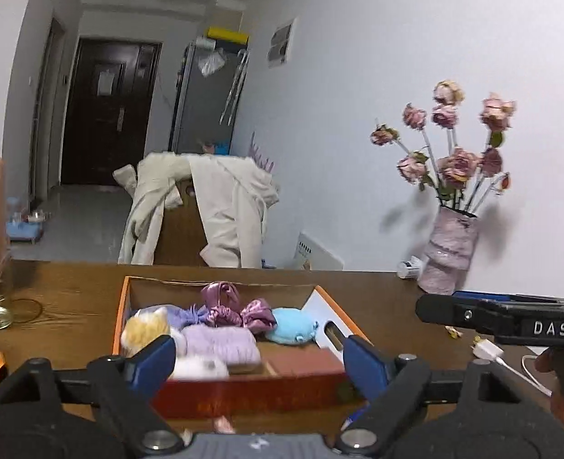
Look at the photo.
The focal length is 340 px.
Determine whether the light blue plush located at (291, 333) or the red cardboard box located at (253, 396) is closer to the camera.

Looks like the red cardboard box.

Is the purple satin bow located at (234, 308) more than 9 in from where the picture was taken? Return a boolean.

true

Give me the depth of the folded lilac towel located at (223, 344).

Looks like 41.0 cm.

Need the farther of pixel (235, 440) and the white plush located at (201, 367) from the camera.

That would be the white plush located at (201, 367).

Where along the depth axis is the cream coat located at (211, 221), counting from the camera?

The camera is 120.1 cm from the cream coat located at (211, 221).

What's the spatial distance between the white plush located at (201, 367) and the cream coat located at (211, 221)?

Straight line: 89.7 cm.

